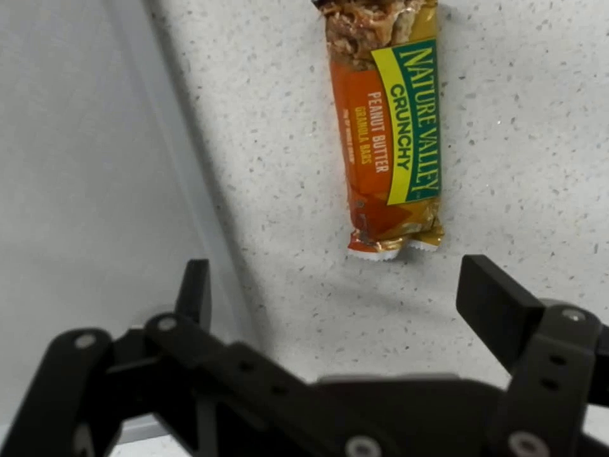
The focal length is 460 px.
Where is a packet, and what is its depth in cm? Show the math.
Location: (380, 30)
Endpoints: (340, 130), (438, 127)
Span in pixels = √((438 − 340)² + (130 − 127)²) = 98 px
Actual span ≈ 4.0 cm
Depth = focal length × actual span ÷ span in pixels = 460 × 4.0 ÷ 98 = 18.8 cm
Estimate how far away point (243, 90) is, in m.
0.214
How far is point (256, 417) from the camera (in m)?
0.080
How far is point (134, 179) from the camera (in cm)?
23.0
